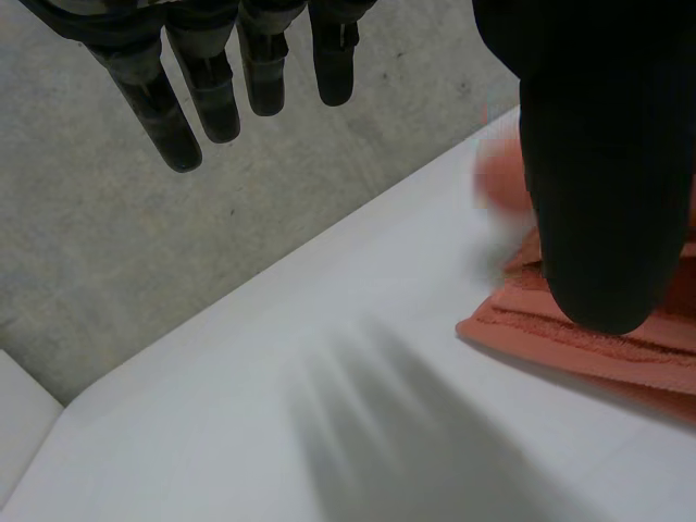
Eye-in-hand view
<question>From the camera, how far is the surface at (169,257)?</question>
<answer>about 22.8 inches</answer>
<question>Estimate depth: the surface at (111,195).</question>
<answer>about 20.9 inches</answer>
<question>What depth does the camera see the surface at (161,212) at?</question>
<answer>about 21.8 inches</answer>
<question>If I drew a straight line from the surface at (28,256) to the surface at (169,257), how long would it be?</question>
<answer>about 6.4 inches</answer>
